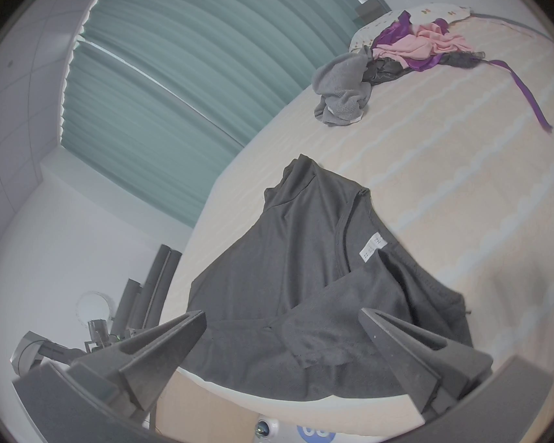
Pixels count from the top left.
Along the camera's viewing axis, the spot at pixel (x=200, y=126) is 1.472 metres out.
The spot at pixel (x=240, y=320) sits 0.261 metres from the camera.
From where the picture was taken, the spot at pixel (x=416, y=304) is about 0.108 metres away.
The spot at pixel (x=337, y=303) sits 0.154 metres from the camera.
The Euclidean distance from the spot at pixel (x=200, y=126) to the spot at pixel (x=361, y=255) measures 1.847 metres.
Of the two, the spot at pixel (x=169, y=231) and the spot at pixel (x=311, y=103), the farther is the spot at pixel (x=169, y=231).
The z-distance from the camera to the spot at pixel (x=361, y=255) is 0.174 metres.
